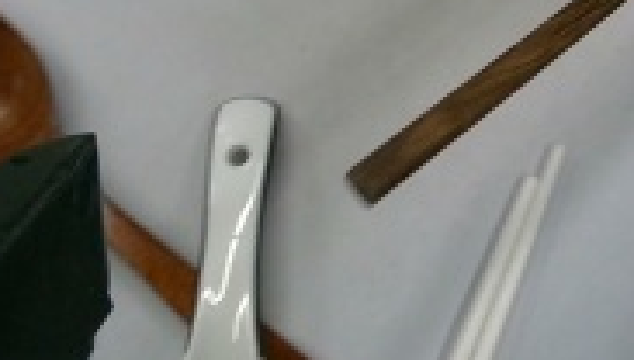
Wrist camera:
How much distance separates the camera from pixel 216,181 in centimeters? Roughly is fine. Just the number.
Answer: 19
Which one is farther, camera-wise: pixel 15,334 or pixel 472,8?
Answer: pixel 472,8
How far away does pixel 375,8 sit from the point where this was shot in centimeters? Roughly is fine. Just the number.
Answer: 22
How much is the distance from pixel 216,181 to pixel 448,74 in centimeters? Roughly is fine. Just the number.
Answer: 7
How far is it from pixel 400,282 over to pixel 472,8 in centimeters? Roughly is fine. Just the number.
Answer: 8
